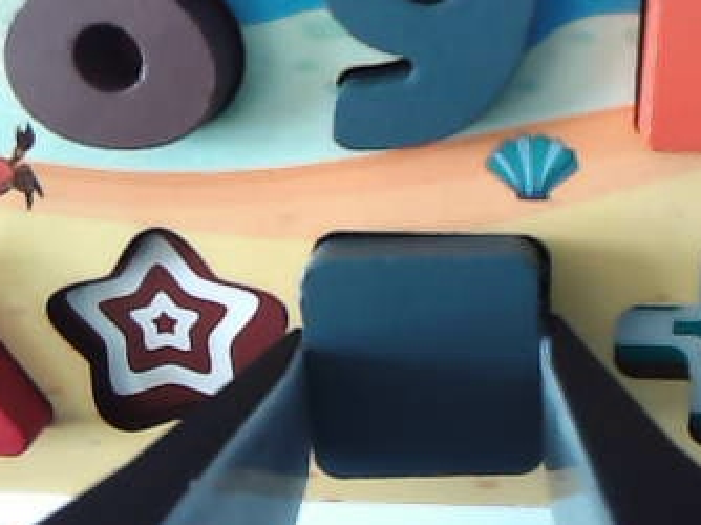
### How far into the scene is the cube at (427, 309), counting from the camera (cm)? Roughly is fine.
13

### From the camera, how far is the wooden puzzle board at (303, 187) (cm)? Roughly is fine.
13

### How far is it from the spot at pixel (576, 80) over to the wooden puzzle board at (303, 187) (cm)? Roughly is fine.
4

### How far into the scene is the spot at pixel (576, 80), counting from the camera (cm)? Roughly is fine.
12

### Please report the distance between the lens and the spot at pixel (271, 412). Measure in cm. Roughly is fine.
12

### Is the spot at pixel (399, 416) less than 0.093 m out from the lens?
no

